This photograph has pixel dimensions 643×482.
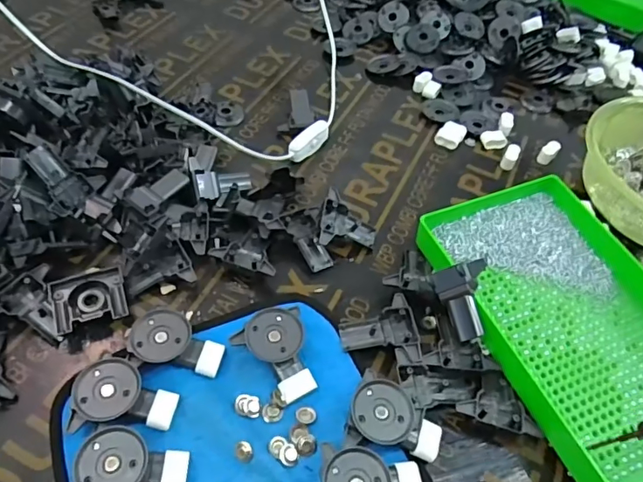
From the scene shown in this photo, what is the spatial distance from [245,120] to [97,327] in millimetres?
279

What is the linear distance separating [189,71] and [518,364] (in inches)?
19.12

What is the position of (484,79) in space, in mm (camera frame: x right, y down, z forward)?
(205, -205, 640)

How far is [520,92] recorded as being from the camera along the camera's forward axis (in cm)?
63.4

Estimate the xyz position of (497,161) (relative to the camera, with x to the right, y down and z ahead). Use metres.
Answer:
(0.191, -0.086, 0.550)

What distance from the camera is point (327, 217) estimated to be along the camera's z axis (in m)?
0.451

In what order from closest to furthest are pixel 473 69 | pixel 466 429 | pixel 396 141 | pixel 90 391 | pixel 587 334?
pixel 90 391 → pixel 466 429 → pixel 587 334 → pixel 396 141 → pixel 473 69

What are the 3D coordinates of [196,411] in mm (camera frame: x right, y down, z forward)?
(-89, 120, 352)

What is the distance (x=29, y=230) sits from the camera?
40.4 centimetres

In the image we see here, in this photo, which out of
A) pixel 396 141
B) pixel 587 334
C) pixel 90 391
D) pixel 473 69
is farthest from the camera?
pixel 473 69

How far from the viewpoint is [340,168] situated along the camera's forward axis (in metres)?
0.522

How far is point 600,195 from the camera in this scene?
1.587ft

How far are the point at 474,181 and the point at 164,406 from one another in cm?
36.7

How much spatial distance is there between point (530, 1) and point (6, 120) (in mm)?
669

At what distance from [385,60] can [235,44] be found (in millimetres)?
195

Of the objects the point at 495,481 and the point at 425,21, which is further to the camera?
the point at 425,21

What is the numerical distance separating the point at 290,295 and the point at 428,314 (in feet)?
0.383

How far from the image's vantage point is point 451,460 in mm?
352

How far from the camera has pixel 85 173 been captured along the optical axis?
449 millimetres

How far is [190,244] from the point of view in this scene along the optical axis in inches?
16.64

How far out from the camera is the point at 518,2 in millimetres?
691

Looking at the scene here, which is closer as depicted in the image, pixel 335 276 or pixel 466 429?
pixel 466 429
